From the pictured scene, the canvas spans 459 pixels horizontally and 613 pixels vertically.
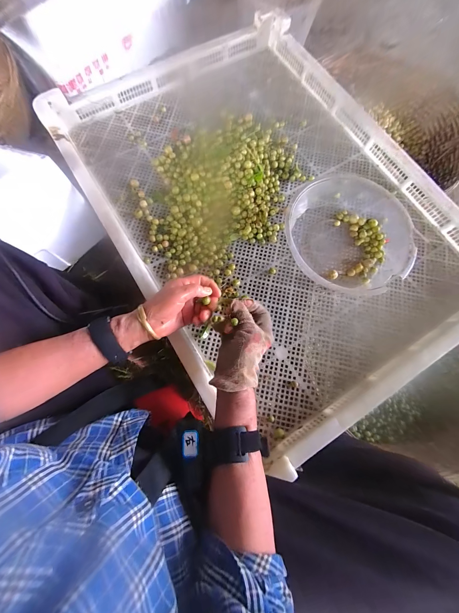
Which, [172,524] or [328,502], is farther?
[328,502]

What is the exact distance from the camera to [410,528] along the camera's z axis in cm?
26.8

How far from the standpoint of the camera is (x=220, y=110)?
1.973ft

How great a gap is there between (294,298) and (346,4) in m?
1.577

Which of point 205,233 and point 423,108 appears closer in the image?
point 205,233

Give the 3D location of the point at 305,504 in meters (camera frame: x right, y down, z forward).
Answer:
(0.094, 0.243, 0.297)

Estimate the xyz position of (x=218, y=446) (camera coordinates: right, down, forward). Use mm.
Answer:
(-12, 164, 282)

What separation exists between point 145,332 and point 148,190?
36.6 cm

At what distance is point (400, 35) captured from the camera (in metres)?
1.072

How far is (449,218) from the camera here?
48.0cm

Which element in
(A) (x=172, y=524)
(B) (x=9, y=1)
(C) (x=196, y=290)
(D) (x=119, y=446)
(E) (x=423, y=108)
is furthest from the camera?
(E) (x=423, y=108)

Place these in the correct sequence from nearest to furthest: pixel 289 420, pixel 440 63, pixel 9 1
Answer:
1. pixel 289 420
2. pixel 9 1
3. pixel 440 63

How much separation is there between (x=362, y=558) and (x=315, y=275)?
1.201ft

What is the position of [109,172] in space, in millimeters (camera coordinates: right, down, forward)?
(-275, -307, 552)

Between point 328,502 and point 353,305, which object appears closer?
point 328,502

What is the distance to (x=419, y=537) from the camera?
0.262 meters

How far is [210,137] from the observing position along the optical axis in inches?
22.23

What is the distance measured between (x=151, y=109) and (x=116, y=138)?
0.117 meters

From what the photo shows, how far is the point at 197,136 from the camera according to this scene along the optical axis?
1.888 feet

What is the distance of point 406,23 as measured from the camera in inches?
42.95

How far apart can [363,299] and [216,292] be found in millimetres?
299

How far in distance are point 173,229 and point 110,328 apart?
0.255 m

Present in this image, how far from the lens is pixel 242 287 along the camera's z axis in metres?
0.474
